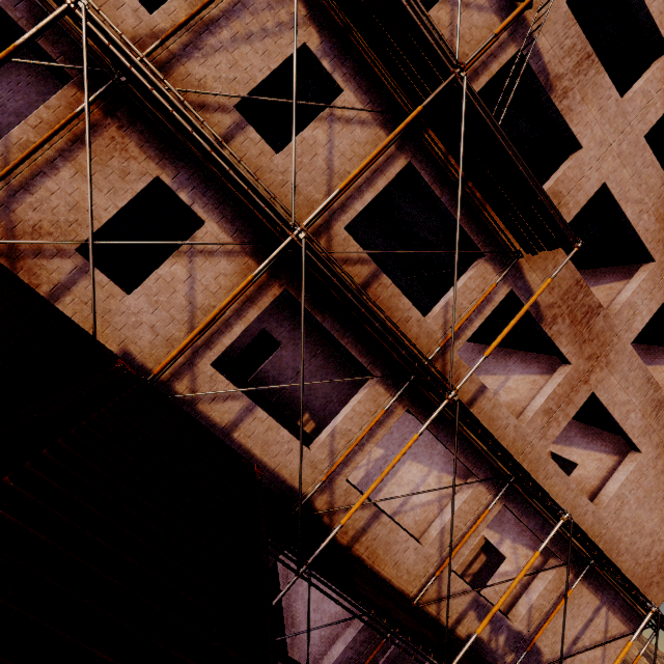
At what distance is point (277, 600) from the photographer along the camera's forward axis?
5586 millimetres

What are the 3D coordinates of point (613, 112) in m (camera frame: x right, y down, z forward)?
(7.39, -5.76, 8.71)

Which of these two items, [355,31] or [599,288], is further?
[599,288]

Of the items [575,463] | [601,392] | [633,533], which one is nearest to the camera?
[601,392]

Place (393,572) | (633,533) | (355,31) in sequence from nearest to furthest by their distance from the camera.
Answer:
(355,31)
(393,572)
(633,533)

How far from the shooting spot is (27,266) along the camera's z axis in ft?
19.1

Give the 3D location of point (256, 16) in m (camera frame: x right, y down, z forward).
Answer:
(-1.46, -6.12, 6.43)

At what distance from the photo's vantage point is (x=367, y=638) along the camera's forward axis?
8086mm

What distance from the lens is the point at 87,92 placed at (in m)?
4.36

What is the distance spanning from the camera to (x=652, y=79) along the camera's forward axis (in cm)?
894

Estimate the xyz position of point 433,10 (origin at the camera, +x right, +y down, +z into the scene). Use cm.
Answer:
(222, -705, 729)

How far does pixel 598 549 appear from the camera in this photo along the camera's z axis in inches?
290

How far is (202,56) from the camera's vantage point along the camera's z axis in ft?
20.5

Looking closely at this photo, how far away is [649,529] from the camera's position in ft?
33.7

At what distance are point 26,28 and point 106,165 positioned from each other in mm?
2372

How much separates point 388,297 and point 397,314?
1.53ft

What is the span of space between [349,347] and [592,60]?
9593 mm

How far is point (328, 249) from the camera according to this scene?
7.12m

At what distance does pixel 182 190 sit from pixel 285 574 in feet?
42.1

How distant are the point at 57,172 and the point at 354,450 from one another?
7.89 metres

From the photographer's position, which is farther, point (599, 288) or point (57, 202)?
point (599, 288)

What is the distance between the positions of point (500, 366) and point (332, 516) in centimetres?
775

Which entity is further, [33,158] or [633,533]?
[633,533]
